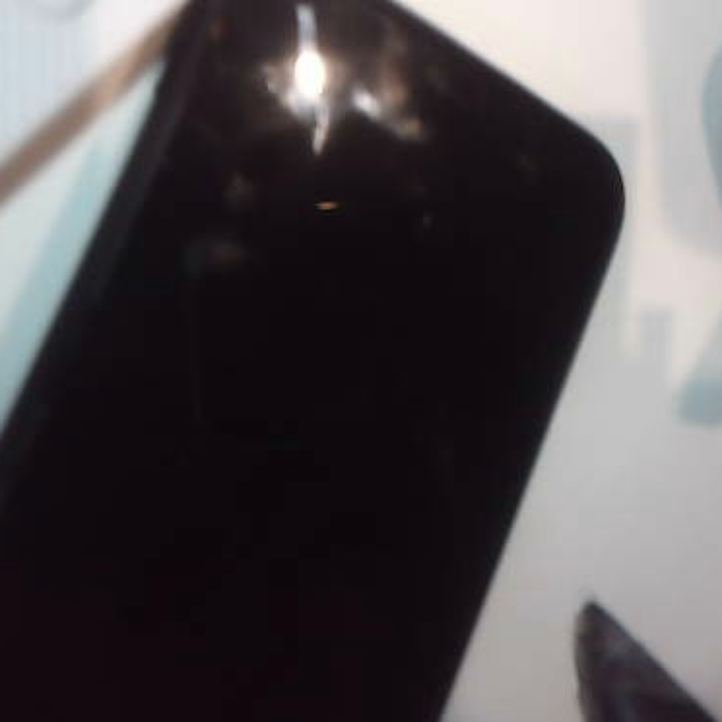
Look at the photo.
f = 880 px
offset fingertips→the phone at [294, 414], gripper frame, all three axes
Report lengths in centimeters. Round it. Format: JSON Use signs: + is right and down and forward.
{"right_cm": 0, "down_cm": 0, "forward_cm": 4}
